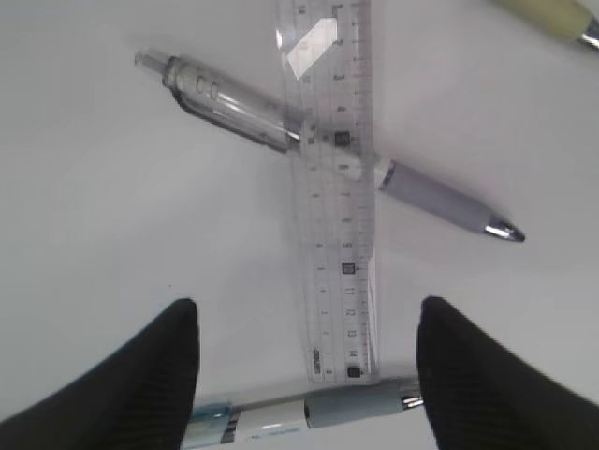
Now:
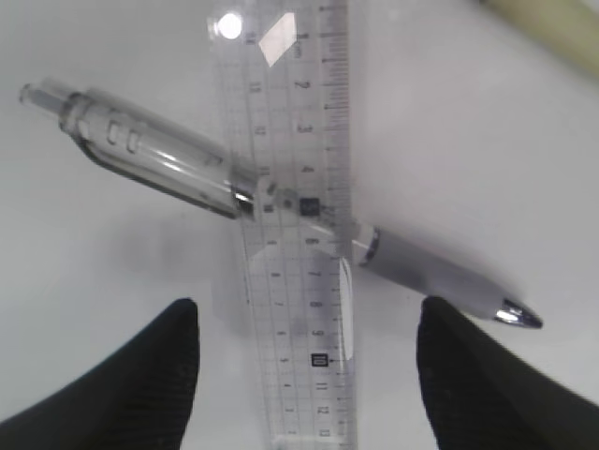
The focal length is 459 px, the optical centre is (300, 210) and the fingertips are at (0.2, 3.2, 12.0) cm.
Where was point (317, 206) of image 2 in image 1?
[348, 138]
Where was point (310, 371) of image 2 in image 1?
[340, 278]
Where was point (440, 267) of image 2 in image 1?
[442, 192]
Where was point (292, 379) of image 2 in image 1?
[326, 285]
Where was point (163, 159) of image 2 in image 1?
[234, 105]
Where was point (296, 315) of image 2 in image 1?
[330, 229]
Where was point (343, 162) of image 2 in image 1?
[368, 103]
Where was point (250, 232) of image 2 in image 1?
[297, 161]
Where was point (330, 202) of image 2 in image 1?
[357, 135]
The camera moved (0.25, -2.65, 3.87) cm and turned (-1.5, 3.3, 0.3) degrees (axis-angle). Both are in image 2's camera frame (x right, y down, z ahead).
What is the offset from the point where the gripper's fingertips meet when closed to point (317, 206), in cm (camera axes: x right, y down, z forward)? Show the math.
Same point in image 1: (348, 138)
Lens distortion: small
With the camera's turn undone = (348, 138) rotated by (1.5, -3.3, -0.3) degrees = (321, 126)
Disparity in y = 126 - 206 = -80 px
Pixels from centre = 126 - 210 = -84 px
Depth = (focal length * move down - pixels from centre * move ahead) / disparity = (459 * (-2.65) - (-84) * 3.87) / (-80) = (-1216.35 - (-325.08)) / (-80) = -891.27 / (-80) = 11.1 cm
Right of the camera = (x - centre x) * depth / focal length = (317 - 300) * 11.1 / 459 = 0.4 cm
Down from the camera = (y - centre y) * depth / focal length = (206 - 210) * 11.1 / 459 = -0.1 cm
From the fingertips = (right, down, depth) - fingertips = (0.4, -0.1, 11.1) - (0.2, 3.2, 12.0) = (0.2, -3.3, -0.9) cm
Between the fingers? no
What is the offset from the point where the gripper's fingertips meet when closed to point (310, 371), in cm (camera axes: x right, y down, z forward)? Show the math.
Same point in image 1: (340, 278)
Lens distortion: small
With the camera's turn undone = (340, 278) rotated by (1.5, -3.3, -0.3) degrees = (314, 265)
Disparity in y = 265 - 371 = -106 px
Pixels from centre = 265 - 210 = 55 px
Depth = (focal length * move down - pixels from centre * move ahead) / disparity = (459 * (-2.65) - 55 * 3.87) / (-106) = (-1216.35 - 212.85) / (-106) = -1429.2 / (-106) = 13.5 cm
Right of the camera = (x - centre x) * depth / focal length = (310 - 300) * 13.5 / 459 = 0.3 cm
Down from the camera = (y - centre y) * depth / focal length = (371 - 210) * 13.5 / 459 = 4.7 cm
From the fingertips = (right, down, depth) - fingertips = (0.3, 4.7, 13.5) - (0.2, 3.2, 12.0) = (0.1, 1.5, 1.5) cm
Between the fingers? no
